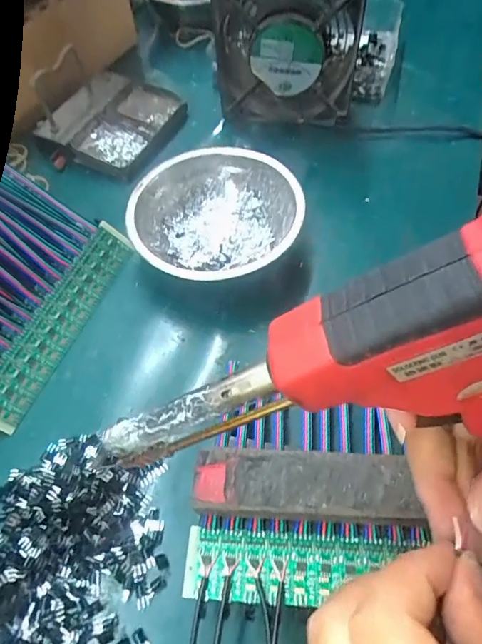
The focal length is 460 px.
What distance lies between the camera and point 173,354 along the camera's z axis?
1.020 ft

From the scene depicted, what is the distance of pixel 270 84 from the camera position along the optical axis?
0.405 meters

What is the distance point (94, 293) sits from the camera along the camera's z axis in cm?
33.9

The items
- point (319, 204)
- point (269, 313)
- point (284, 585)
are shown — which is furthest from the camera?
point (319, 204)

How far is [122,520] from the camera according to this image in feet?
0.834

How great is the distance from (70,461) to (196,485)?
88 millimetres

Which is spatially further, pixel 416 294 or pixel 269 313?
pixel 269 313

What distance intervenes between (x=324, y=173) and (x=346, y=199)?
0.032 metres

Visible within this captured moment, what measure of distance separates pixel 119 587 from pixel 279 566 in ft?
0.285

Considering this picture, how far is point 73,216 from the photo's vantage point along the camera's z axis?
0.346 m

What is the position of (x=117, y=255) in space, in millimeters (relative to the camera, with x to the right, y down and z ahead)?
(-96, -52, 353)

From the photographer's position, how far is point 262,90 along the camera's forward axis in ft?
1.367

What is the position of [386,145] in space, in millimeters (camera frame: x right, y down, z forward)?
(132, -160, 415)

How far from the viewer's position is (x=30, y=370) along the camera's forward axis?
0.992ft

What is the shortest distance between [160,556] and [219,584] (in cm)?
4.2

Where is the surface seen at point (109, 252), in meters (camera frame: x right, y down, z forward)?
(-0.101, -0.053, 0.351)

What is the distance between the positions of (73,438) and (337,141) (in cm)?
33.2

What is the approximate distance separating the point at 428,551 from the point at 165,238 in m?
0.280

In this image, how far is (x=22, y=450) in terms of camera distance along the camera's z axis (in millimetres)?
283

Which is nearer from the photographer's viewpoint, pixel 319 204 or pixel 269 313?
pixel 269 313

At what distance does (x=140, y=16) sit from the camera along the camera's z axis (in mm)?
534

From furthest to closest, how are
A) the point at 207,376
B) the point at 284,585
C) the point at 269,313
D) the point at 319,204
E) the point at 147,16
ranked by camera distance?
the point at 147,16 > the point at 319,204 > the point at 269,313 > the point at 207,376 > the point at 284,585
